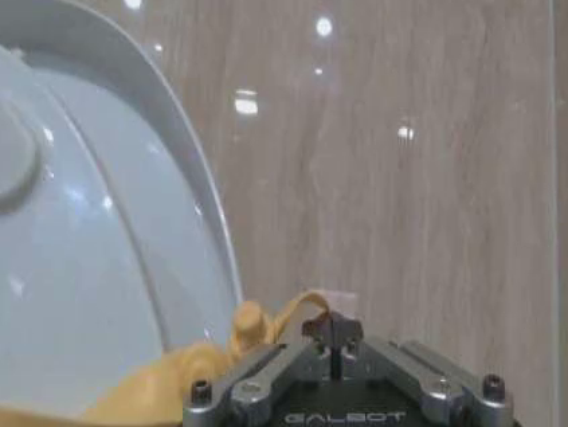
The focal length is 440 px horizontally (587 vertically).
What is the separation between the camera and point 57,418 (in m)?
0.153

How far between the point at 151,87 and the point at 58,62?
0.072m

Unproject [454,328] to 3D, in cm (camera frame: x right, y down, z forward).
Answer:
(19.3, 9.7, 48.0)

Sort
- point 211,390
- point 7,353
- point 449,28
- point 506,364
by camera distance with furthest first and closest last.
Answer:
point 449,28
point 506,364
point 7,353
point 211,390

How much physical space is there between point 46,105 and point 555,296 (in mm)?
513

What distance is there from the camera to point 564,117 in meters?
0.512

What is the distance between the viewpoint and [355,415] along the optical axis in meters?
0.131

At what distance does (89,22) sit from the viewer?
0.283m

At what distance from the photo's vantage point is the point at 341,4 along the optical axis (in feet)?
1.839

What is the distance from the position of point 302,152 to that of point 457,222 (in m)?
0.194

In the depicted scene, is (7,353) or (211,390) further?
(7,353)

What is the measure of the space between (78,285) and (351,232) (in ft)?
1.218

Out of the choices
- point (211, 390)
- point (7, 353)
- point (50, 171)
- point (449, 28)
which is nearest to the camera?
point (211, 390)

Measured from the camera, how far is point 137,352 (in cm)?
16.2

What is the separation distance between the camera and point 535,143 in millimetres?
513

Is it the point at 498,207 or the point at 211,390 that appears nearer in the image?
the point at 211,390

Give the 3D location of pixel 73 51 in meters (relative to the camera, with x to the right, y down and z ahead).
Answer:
(-0.136, -0.079, 0.293)

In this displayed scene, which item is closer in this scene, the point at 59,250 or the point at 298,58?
the point at 59,250

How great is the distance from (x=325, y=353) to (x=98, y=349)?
8.2cm

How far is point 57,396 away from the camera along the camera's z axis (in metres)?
0.157

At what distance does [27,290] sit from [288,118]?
0.395 metres

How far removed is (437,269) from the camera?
0.494 meters

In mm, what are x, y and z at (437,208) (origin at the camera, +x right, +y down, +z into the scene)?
(183, -5, 506)
